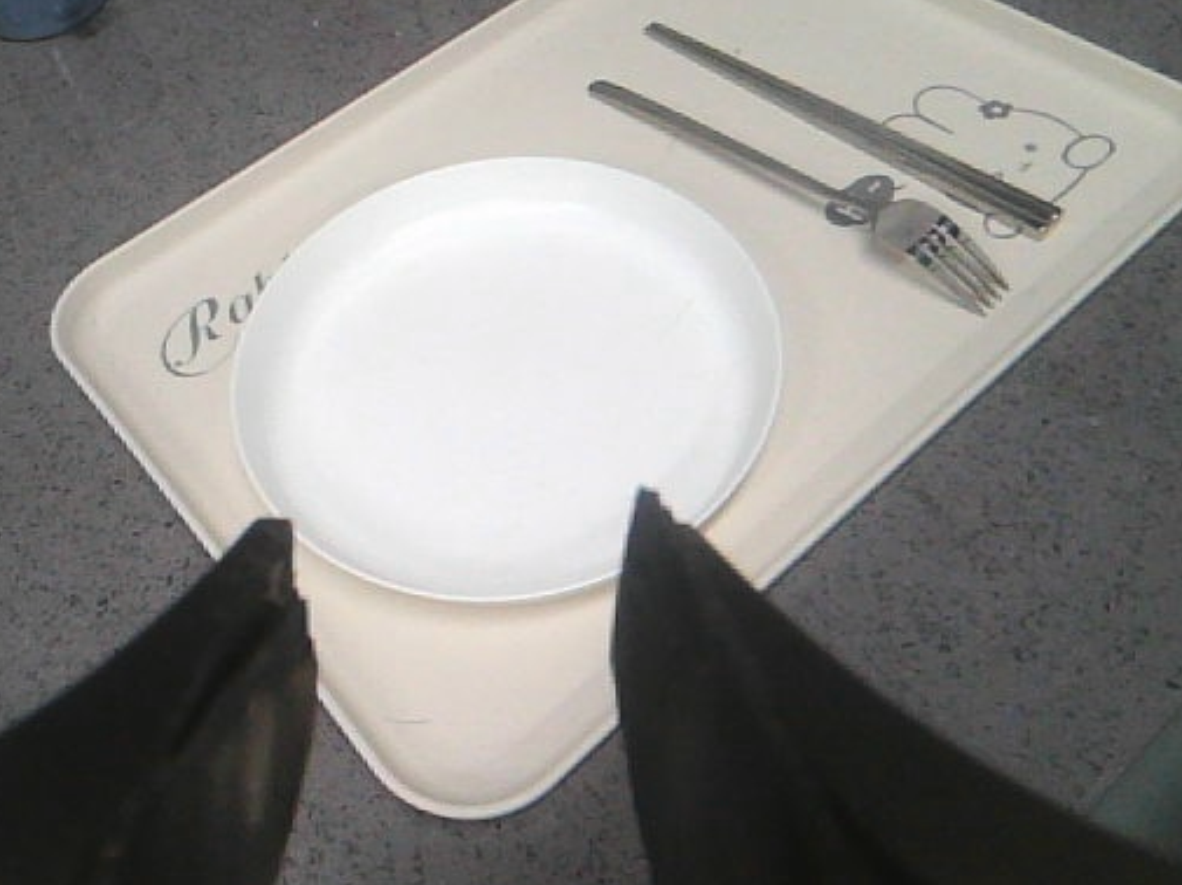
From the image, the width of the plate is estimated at 182 mm.
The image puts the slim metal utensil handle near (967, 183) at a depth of 424 mm.
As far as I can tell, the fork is 408 mm from the camera.
